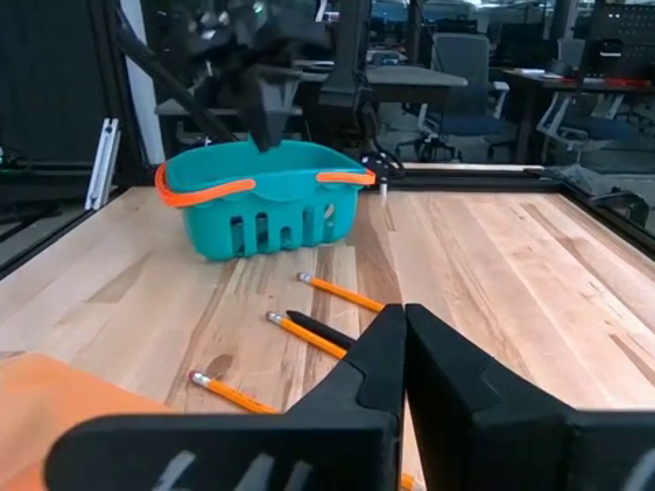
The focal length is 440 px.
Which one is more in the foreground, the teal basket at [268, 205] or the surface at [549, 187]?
teal basket at [268, 205]

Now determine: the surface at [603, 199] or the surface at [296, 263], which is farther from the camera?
surface at [603, 199]

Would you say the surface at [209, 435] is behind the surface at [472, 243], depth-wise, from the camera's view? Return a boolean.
false

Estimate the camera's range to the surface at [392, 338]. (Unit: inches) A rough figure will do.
3

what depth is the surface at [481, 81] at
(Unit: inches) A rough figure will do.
123

